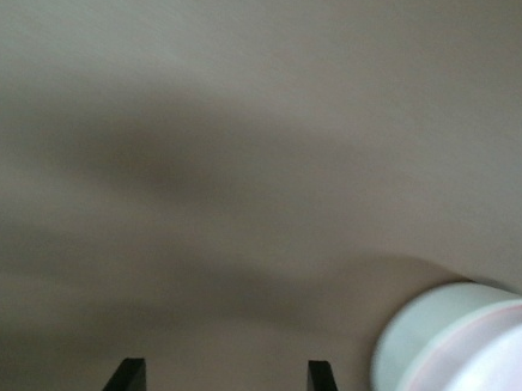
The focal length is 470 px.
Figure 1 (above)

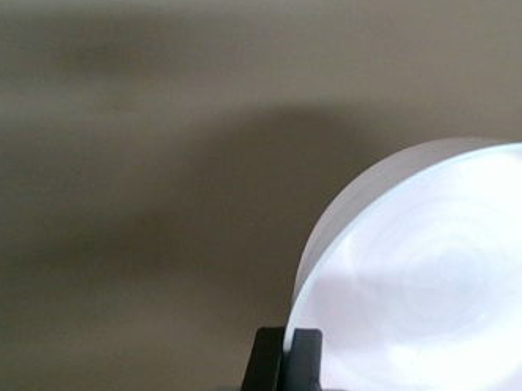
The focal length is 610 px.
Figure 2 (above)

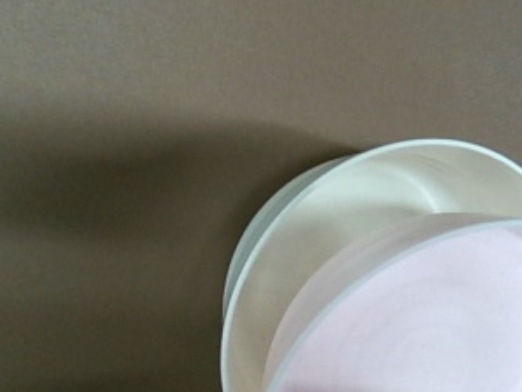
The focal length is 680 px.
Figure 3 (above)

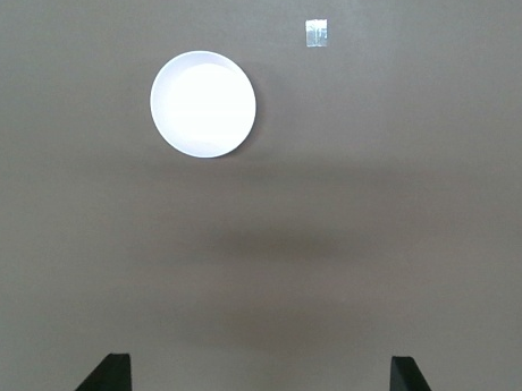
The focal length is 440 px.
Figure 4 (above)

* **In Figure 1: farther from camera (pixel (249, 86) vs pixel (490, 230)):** Pixel (490, 230).
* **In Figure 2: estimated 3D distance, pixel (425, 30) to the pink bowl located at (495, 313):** 6 inches.
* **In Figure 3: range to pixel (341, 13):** 9 inches.
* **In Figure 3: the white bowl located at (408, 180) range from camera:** 9 inches.
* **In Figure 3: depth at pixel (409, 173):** 9 inches.
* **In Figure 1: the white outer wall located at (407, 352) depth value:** 9 inches.
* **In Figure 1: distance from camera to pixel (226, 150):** 8 inches.
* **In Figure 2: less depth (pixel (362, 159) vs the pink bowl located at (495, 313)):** The pink bowl located at (495, 313).
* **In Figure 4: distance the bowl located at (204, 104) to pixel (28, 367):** 19 inches.
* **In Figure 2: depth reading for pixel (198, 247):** 12 inches.
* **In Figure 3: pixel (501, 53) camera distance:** 9 inches.
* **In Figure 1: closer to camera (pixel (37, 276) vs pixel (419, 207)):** Pixel (37, 276).
